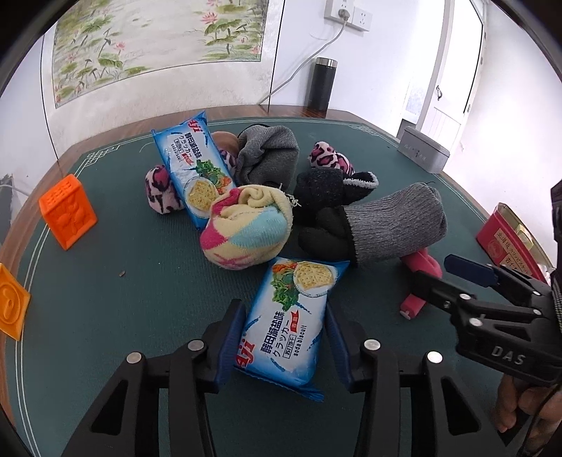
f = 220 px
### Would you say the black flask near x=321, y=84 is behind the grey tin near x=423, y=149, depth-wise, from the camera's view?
Yes.

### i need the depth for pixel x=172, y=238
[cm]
Around 17.1 centimeters.

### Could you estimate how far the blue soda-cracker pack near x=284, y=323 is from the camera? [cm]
Around 10.9 centimeters.

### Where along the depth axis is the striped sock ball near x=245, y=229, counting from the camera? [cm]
Around 12.7 centimeters.

